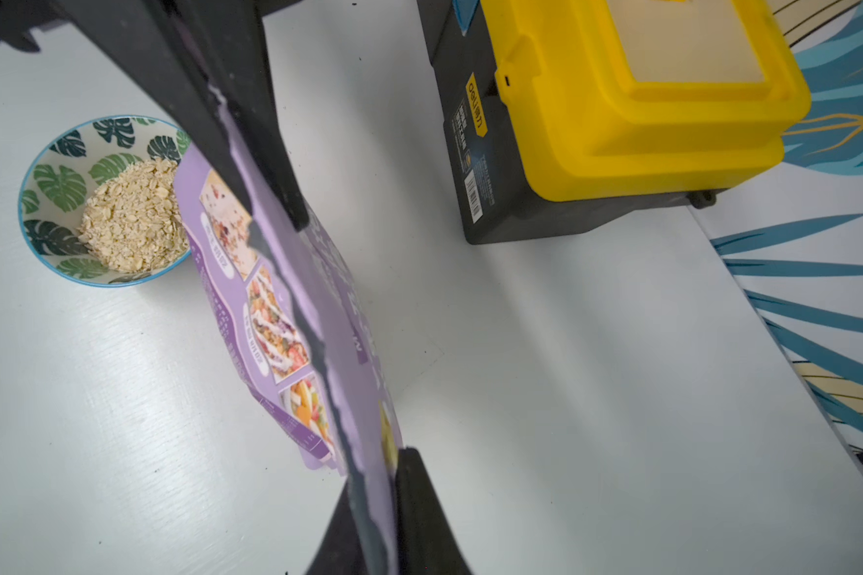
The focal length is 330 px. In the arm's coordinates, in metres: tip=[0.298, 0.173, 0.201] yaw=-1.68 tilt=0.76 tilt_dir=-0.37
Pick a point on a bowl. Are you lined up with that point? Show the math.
Bowl: pixel (85, 157)
Where the gripper would land, going straight down: (333, 404)
Error right in the image ≈ -0.194 m
Error up in the image ≈ 0.168 m
Image right, in the arm's axes = (cos(yaw), sin(yaw)) = (cos(-1.68), sin(-1.68)) = (-0.109, -0.994)
Image up, in the arm's axes = (-sin(yaw), cos(yaw)) = (0.994, -0.109)
Move = error right × image right + error up × image up = -0.194 × (-0.109, -0.994) + 0.168 × (0.994, -0.109) = (0.188, 0.175) m
Goal = tip + move = (0.298, 0.173) + (0.188, 0.175) = (0.486, 0.348) m
Distance to move = √(0.188² + 0.175²) = 0.257 m
Lined up (within 0.02 m)? 0.257 ≥ 0.02, so no
